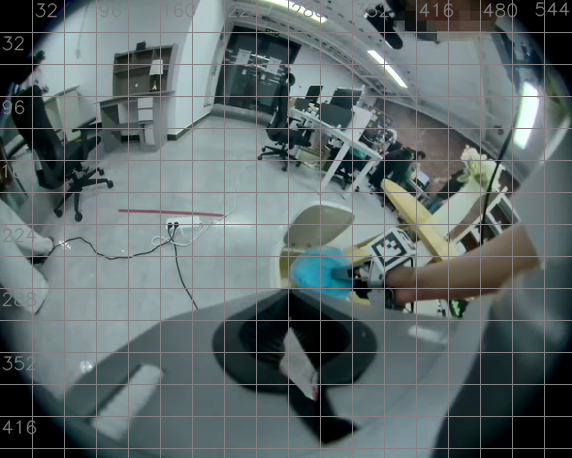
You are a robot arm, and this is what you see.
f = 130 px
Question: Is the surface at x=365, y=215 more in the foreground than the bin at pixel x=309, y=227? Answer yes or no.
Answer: No.

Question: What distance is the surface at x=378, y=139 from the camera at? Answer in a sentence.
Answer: Seen from the camera, the surface at x=378, y=139 lies at a depth of 1.18 meters.

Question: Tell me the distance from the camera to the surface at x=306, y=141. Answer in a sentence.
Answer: In this image, the depth of the surface at x=306, y=141 is roughly 1.65 meters.

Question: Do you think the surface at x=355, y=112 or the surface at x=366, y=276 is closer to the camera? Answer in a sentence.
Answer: Out of the surface at x=355, y=112 and the surface at x=366, y=276, closest to the camera is the surface at x=366, y=276.

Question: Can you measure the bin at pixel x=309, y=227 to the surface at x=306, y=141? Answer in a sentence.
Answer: The 3D distance between the bin at pixel x=309, y=227 and the surface at x=306, y=141 comes to 1.66 meters.

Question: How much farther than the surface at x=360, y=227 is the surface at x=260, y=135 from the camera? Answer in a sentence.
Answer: From the viewpoint, the surface at x=260, y=135 is farther than the surface at x=360, y=227 by approximately 1.05 meters.

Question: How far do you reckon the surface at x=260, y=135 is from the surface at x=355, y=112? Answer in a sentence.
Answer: Taking depth into account, the surface at x=260, y=135 and the surface at x=355, y=112 are 2.11 meters apart.

